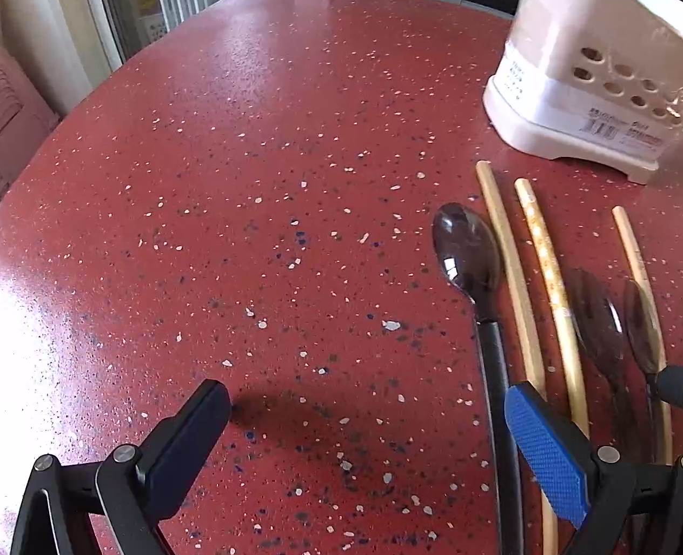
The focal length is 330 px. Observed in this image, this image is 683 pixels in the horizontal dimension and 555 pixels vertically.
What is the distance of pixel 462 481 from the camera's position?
0.10m

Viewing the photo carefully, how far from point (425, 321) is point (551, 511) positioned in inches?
3.80

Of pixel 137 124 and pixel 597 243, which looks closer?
pixel 597 243

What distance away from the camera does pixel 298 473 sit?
102 mm

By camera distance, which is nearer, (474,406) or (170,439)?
(170,439)

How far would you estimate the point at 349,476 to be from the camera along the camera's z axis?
0.10 metres

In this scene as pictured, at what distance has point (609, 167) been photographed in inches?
7.07

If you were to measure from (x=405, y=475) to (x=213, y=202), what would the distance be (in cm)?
14.9

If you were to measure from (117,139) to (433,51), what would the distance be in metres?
0.28

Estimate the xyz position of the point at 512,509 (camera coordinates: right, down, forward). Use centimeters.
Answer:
(6.2, 8.6, 8.9)

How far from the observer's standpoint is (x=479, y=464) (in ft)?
0.33

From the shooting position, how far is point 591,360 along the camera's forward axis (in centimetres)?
11.0

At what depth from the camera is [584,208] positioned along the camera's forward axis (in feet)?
0.52

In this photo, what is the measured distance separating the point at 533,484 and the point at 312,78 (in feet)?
0.90

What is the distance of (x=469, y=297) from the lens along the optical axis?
0.13 metres

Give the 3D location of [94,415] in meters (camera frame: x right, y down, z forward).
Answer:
(-0.110, 0.058, 0.107)

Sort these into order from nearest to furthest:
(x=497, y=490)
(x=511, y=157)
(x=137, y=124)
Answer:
(x=497, y=490)
(x=511, y=157)
(x=137, y=124)

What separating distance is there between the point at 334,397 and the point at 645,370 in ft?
0.50

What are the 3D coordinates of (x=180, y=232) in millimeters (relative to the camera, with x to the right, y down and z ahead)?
(-79, -22, 150)

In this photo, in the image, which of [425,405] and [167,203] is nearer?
[425,405]

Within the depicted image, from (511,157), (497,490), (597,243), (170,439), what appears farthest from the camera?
(511,157)

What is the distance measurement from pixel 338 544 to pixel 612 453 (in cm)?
9.2

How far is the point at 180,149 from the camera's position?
18.1 cm
